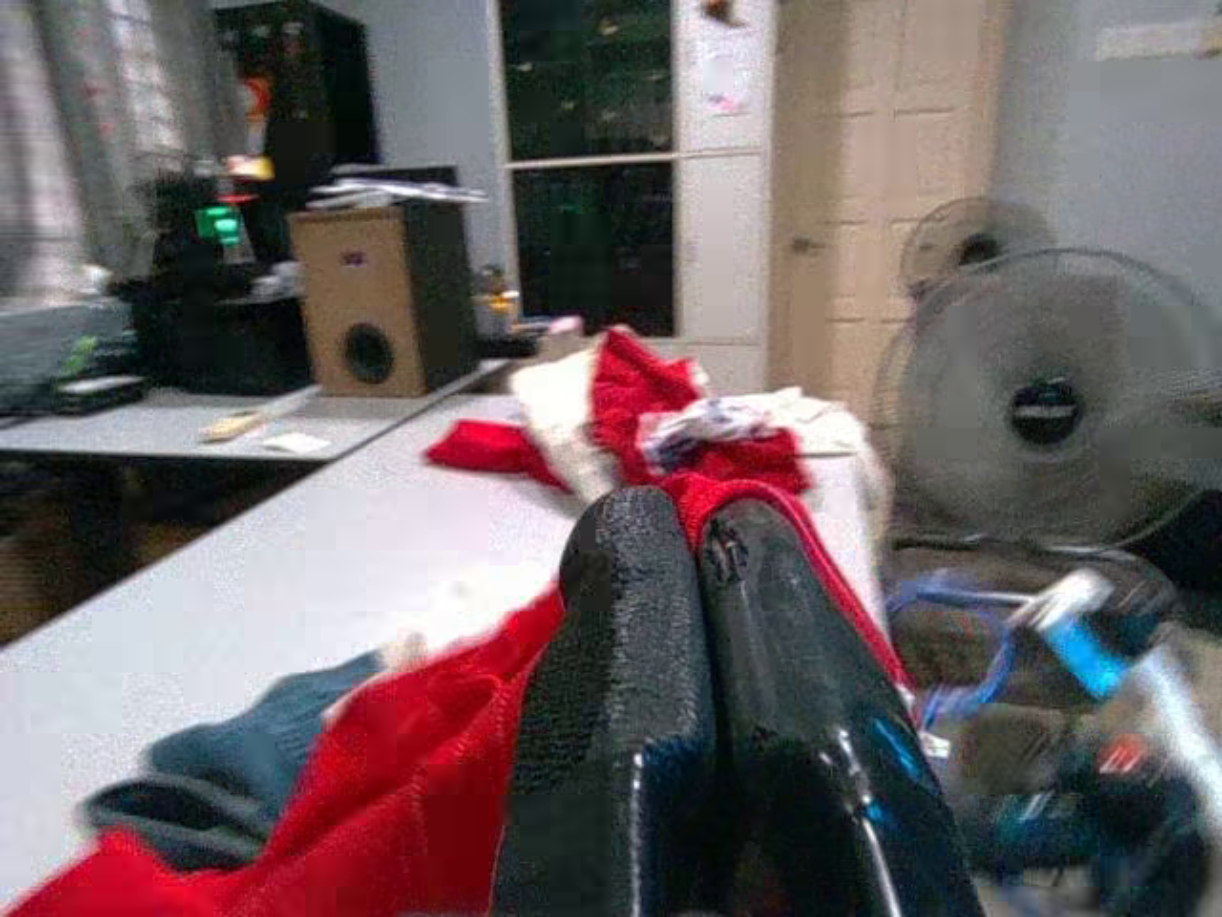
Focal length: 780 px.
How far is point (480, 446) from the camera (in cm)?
100.8
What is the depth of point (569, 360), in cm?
106.9
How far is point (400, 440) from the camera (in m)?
1.141
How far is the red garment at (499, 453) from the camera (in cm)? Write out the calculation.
True size: about 6.5 cm
Opposite edges: (496, 471), (506, 424)
Size in the image = sqrt((506 - 496)^2 + (471 - 424)^2) = 48 px
Depth = focal length * true size / size in the image = 780 * 6.5 / 48 = 105.6 cm
